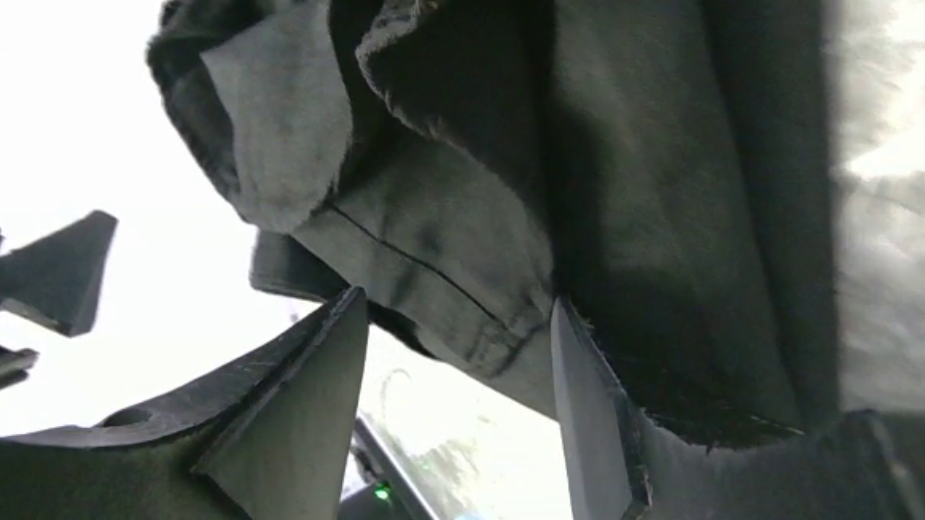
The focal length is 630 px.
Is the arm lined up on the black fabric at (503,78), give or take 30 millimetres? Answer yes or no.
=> No.
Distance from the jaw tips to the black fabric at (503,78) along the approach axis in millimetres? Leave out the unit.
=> 21
